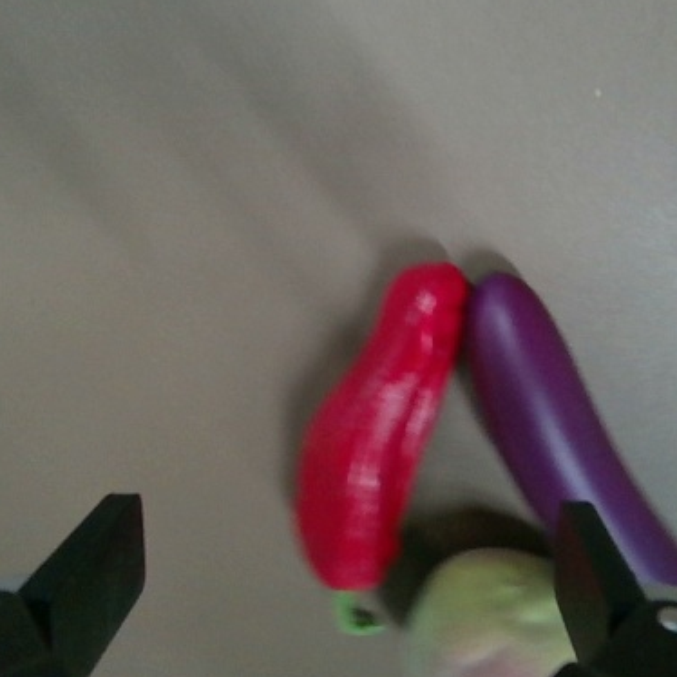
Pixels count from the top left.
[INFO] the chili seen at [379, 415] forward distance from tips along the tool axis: 8.3cm
